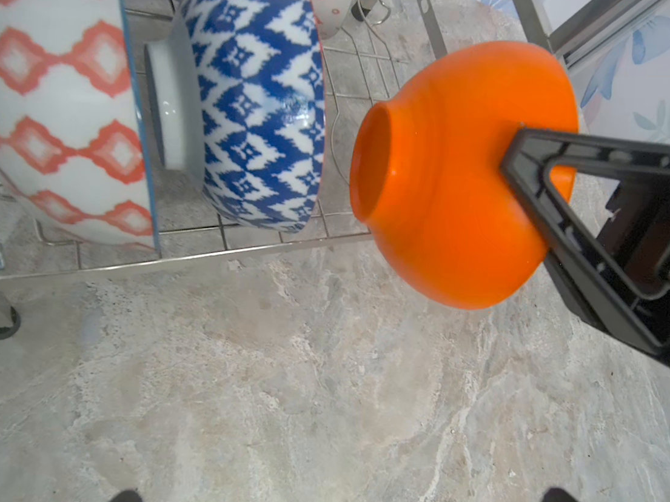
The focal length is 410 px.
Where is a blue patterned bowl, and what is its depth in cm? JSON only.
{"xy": [249, 19], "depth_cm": 14.5}
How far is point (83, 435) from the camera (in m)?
0.205
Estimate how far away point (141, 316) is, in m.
0.233
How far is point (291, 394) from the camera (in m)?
0.268
